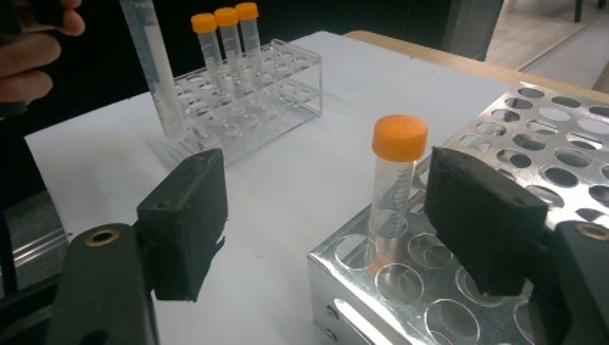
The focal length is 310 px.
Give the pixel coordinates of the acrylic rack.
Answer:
[259, 92]

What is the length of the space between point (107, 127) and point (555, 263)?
0.434 metres

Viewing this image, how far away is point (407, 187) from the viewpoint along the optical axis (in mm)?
136

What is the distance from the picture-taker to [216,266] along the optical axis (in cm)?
22.7

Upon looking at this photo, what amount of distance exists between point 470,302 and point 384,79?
363 mm

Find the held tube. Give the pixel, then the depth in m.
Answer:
(154, 68), 0.186 m

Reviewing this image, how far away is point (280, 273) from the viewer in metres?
0.220

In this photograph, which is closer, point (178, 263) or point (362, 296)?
point (178, 263)

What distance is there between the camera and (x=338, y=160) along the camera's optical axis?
12.16 inches

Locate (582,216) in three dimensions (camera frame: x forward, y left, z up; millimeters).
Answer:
(152, -137, -22)

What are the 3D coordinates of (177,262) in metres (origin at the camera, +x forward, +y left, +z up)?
(0.070, 0.029, -0.020)

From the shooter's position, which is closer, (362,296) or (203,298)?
(362,296)

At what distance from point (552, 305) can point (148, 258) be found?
0.085 m

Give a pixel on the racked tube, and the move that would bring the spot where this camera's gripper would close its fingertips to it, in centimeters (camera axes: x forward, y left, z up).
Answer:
[395, 178], offset (1.9, -3.0, 0.4)

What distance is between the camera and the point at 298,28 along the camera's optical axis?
1.131 meters

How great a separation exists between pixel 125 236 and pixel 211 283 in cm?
16.6

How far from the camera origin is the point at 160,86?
19.2 cm

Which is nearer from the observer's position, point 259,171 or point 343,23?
point 259,171

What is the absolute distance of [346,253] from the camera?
0.146m

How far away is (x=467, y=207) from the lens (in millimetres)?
81
